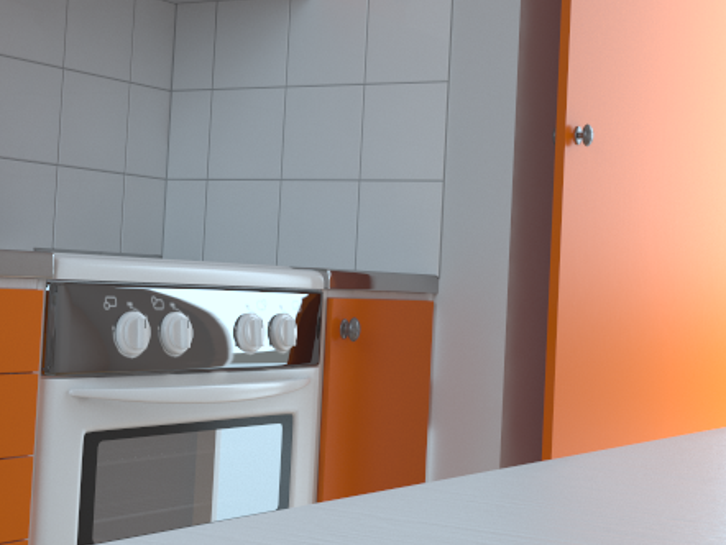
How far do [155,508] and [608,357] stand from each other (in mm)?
1002

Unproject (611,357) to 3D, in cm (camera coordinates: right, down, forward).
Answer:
(47, 16, 273)

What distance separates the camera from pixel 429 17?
8.98 ft

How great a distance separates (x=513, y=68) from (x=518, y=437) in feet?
2.23

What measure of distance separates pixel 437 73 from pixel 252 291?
2.31 feet

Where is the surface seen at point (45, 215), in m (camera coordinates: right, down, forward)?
(-0.60, -0.11, 2.79)

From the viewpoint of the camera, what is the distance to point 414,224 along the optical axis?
2739mm

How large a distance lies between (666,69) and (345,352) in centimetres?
93

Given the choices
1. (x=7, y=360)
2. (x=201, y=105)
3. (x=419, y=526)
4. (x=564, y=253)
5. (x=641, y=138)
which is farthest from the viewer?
(x=201, y=105)

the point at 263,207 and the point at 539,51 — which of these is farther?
the point at 263,207

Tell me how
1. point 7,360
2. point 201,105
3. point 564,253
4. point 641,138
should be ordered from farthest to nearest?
point 201,105, point 641,138, point 564,253, point 7,360

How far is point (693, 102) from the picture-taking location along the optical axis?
2.98 metres

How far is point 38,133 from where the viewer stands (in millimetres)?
2770

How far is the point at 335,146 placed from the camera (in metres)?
2.84

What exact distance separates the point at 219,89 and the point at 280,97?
0.16m

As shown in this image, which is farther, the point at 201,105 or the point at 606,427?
the point at 201,105

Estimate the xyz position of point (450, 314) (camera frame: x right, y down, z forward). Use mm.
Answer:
(164, 77, 2697)

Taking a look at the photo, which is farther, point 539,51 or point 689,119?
point 689,119

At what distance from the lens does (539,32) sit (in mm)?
2708

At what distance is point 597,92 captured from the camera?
265 centimetres

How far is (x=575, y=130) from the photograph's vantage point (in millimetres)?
2591

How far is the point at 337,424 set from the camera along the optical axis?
2.45 meters

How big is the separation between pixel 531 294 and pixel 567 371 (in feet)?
0.62
